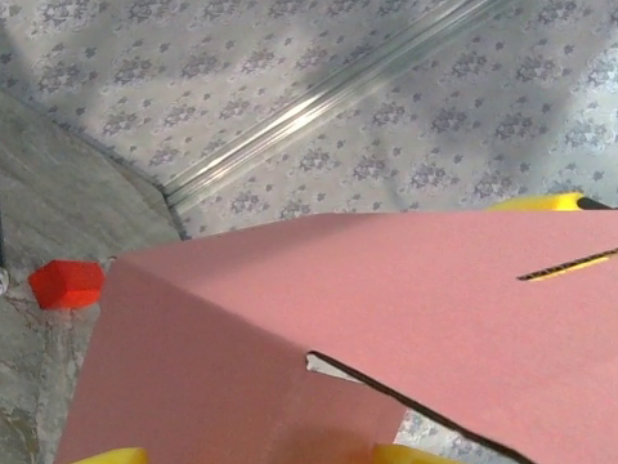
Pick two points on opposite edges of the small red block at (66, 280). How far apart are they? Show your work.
Actual size ≈ 3.7 cm
Edge pixels: (66, 261), (66, 307)
Size in the image = 307 − 261 = 46 px
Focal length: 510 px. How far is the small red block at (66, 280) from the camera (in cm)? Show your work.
Depth = focal length × actual size ÷ size in the image = 510 × 3.7 ÷ 46 = 41.0 cm
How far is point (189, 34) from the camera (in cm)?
58.9
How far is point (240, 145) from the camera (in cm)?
81.6
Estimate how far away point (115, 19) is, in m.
0.53
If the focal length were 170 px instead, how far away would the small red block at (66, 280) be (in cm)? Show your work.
Depth = focal length × actual size ÷ size in the image = 170 × 3.7 ÷ 46 = 13.7 cm
